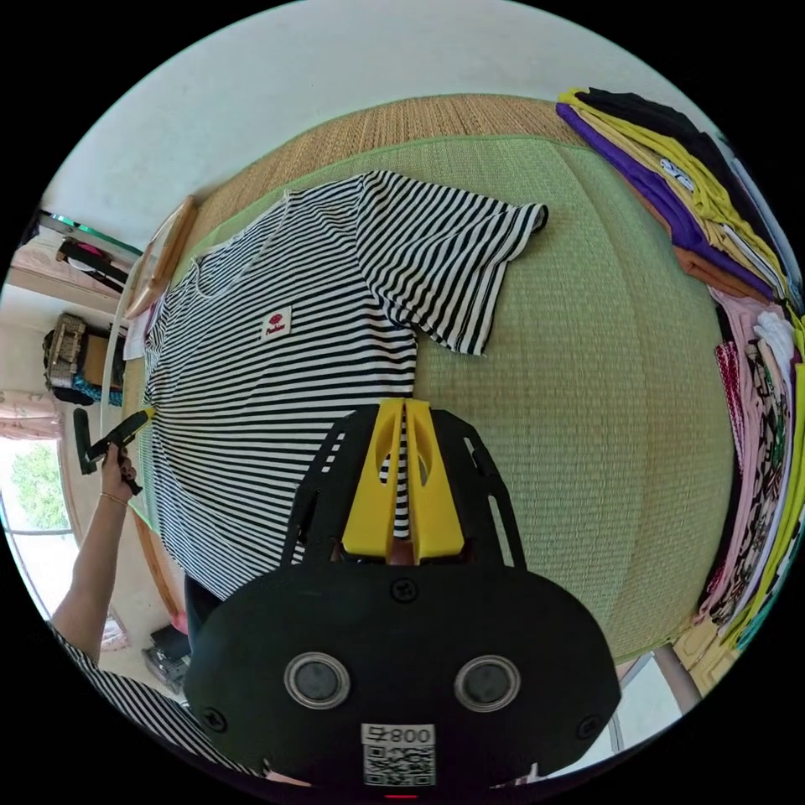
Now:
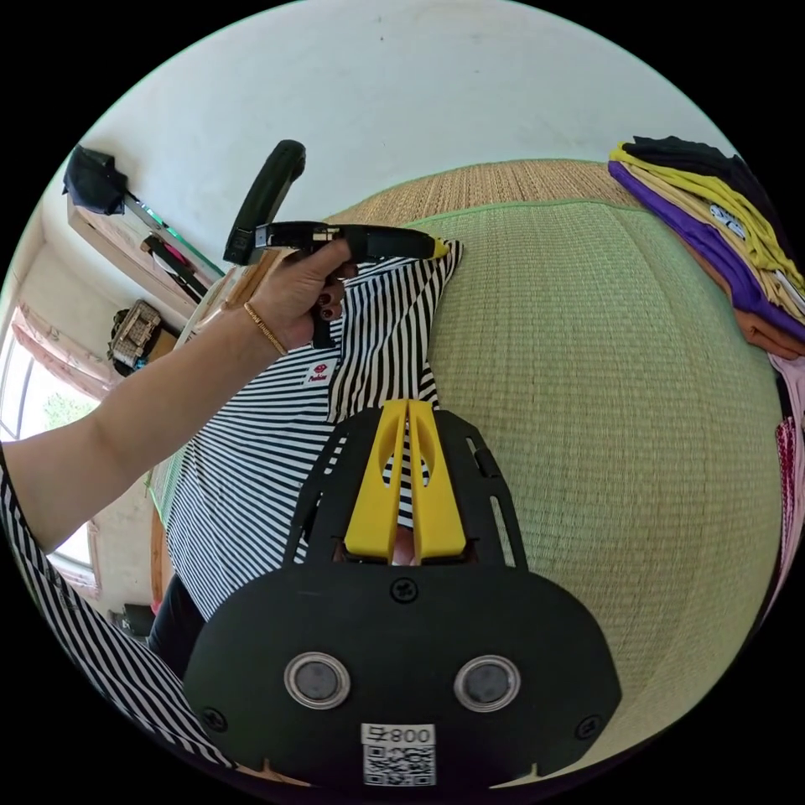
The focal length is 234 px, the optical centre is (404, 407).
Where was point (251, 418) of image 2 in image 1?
[212, 394]
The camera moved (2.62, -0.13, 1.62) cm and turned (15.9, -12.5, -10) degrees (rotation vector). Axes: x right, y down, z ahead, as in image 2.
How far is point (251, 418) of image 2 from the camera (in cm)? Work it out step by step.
Same point in image 1: (212, 394)
Lens distortion: too large to triangulate
Depth: about 34.9 cm
